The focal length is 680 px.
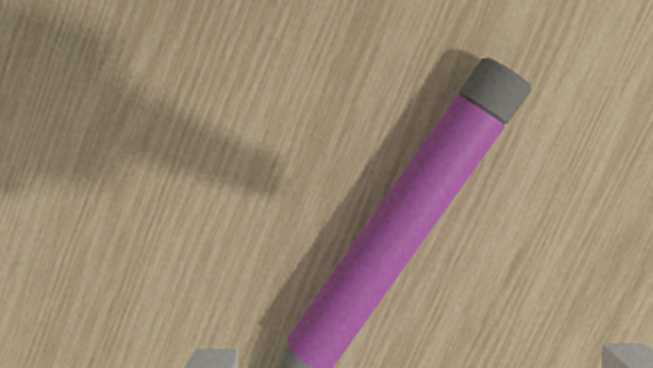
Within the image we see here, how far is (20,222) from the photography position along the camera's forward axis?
201 millimetres

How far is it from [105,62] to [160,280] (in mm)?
66

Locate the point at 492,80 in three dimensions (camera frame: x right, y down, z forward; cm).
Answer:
(4.4, -2.7, 17.9)

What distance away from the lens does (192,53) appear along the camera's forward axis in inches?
7.49

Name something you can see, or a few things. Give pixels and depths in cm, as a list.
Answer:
- marker (397,230): 18.7 cm

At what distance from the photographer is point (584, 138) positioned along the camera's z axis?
0.649 feet

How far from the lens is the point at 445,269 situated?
0.21 meters

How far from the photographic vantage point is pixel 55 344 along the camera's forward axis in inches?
8.25

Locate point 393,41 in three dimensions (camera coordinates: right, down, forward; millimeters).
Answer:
(19, -40, 191)

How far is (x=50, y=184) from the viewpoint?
0.650ft

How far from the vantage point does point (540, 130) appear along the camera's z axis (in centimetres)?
19.7

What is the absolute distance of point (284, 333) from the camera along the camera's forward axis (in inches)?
8.26
